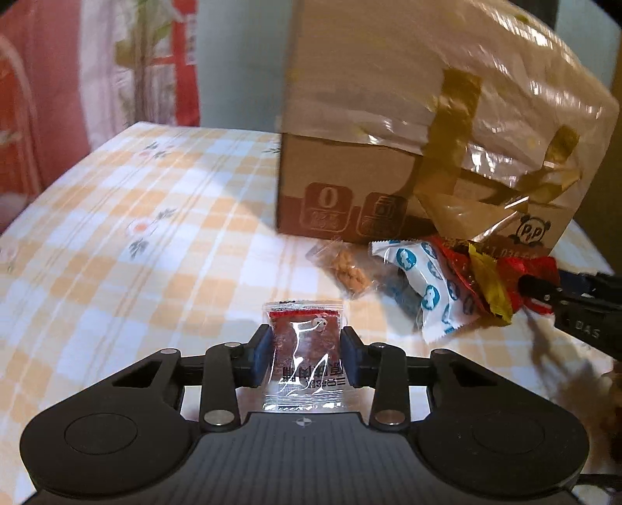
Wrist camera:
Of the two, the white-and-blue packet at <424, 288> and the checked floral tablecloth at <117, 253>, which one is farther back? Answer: The checked floral tablecloth is farther.
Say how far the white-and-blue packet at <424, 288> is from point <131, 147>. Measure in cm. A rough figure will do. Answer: Roughly 43 centimetres.
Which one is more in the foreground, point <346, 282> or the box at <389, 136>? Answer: Closer: the box at <389, 136>
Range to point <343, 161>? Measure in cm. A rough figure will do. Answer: Estimated at 19 centimetres.
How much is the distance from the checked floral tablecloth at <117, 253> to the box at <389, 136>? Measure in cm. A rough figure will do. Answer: Looks like 23 centimetres.
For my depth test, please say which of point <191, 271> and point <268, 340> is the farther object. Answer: My answer is point <191, 271>.
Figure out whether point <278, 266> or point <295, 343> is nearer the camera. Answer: Point <295, 343> is the nearer one.
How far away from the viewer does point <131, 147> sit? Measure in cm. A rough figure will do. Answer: That's 35 centimetres.
